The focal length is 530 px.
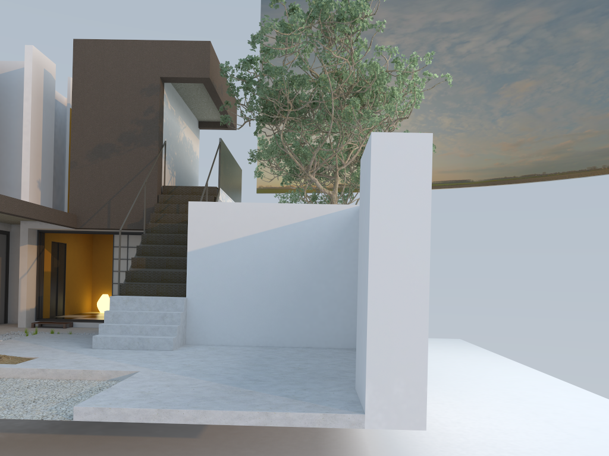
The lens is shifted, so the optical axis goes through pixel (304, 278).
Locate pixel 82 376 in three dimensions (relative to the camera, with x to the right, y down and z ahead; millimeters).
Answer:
(-2468, 1097, 5835)

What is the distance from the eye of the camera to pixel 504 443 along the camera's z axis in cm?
598

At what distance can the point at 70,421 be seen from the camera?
6.44 metres

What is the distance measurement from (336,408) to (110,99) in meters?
8.68

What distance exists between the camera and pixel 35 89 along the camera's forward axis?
1092cm

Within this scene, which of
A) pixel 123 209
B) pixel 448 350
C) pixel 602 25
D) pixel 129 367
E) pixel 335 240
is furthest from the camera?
pixel 602 25

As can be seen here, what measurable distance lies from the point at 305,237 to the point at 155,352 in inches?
111

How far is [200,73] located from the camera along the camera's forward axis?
1039 centimetres

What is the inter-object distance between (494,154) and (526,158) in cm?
118

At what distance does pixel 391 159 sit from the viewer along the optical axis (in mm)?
4165

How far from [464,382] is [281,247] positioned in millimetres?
4267

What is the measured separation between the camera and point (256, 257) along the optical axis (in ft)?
26.9

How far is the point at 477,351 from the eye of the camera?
46.0 feet

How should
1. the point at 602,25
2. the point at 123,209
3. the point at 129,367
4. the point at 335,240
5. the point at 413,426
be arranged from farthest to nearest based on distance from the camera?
the point at 602,25
the point at 123,209
the point at 335,240
the point at 129,367
the point at 413,426

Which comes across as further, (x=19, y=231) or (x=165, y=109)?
(x=19, y=231)

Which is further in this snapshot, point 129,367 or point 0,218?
point 0,218

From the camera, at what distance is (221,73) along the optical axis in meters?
9.74

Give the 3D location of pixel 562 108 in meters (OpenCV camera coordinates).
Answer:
(8.99, -5.87, 18.27)

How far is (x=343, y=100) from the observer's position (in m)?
9.71

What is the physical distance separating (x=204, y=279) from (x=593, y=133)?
15396 mm

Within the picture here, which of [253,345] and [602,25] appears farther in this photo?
[602,25]

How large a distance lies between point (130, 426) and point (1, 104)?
29.4 ft

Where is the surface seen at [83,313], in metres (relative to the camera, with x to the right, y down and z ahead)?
(-5.61, 0.91, 13.32)
